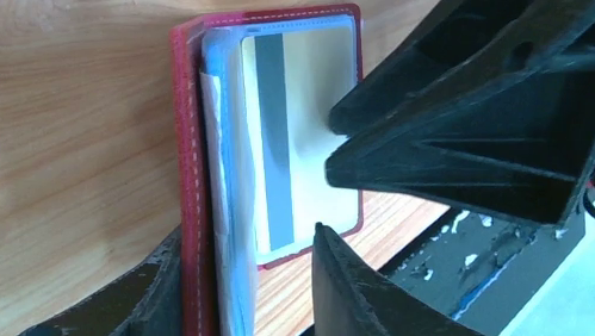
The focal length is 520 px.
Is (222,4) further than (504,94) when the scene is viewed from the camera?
Yes

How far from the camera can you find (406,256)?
288mm

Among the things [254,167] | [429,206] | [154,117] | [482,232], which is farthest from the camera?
[482,232]

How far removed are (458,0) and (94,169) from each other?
5.22 inches

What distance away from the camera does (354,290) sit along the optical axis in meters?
0.096

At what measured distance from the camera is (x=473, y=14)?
177 millimetres

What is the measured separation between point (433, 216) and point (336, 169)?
0.131m

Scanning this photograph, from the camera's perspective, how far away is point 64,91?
15.2cm

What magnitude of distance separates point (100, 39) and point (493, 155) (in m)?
0.128

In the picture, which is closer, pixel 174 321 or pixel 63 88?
pixel 174 321

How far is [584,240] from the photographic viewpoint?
0.447 m

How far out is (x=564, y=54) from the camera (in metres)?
0.134

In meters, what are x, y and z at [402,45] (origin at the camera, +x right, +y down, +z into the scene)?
(0.037, -0.044, 0.190)

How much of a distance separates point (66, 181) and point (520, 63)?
136mm

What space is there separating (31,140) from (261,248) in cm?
9.9

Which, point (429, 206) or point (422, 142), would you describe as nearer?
point (422, 142)

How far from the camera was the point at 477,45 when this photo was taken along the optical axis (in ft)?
0.606

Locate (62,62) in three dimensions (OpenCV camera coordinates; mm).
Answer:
(-70, -32, 149)

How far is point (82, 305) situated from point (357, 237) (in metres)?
0.184

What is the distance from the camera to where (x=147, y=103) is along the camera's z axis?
0.170m

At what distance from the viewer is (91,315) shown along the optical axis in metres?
0.079

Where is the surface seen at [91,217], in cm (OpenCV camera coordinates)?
(-6.8, 1.6, 16.5)

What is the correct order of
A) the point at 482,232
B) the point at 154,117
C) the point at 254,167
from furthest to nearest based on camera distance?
the point at 482,232, the point at 254,167, the point at 154,117
